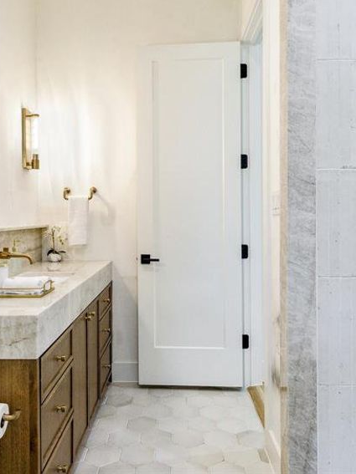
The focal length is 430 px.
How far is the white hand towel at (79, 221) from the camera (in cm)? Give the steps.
Edges: (78, 195), (76, 246)
Physical size ~ 36.9 cm
Size in the image = sqrt((78 - 76)**2 + (246 - 195)**2) = 51 px
Distance = focal length * physical size / size in the image = 430 * 36.9 / 51 = 311.1 cm
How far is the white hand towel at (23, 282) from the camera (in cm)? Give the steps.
Edges: (2, 282), (51, 281)
Physical size ~ 22.4 cm
Size in the image = sqrt((51 - 2)**2 + (282 - 281)**2) = 49 px
Distance = focal length * physical size / size in the image = 430 * 22.4 / 49 = 196.6 cm
